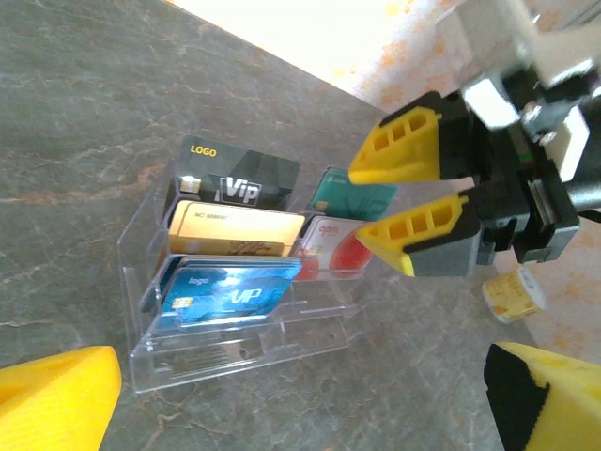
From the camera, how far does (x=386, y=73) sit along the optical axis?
670 mm

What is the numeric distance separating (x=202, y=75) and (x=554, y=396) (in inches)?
17.23

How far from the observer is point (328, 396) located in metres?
0.306

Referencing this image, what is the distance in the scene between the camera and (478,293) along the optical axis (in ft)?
1.934

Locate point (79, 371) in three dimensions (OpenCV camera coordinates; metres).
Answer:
(-0.048, 0.032, 0.080)

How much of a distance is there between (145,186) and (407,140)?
205 mm

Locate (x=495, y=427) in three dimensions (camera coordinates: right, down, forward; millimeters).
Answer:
(236, 237, 432)

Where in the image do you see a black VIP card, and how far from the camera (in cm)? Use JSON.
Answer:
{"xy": [238, 184], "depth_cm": 22.7}

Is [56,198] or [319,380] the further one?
[319,380]

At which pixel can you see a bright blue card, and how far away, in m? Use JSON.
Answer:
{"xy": [225, 293], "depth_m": 0.227}

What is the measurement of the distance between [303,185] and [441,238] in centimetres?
27.2

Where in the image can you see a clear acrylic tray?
[236, 352]

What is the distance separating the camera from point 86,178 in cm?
26.9

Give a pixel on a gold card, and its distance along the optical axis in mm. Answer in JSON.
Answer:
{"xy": [236, 230], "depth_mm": 223}

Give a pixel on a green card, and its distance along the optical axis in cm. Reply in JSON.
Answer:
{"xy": [352, 197], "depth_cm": 28.3}

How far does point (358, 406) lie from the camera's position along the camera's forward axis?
0.320 meters

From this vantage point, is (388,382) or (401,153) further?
(388,382)

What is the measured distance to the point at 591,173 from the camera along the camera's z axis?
0.572 feet

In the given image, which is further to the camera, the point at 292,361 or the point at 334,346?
the point at 334,346

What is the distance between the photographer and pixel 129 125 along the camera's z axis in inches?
12.55

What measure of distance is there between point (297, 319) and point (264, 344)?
4.4 cm

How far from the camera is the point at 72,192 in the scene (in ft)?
0.844
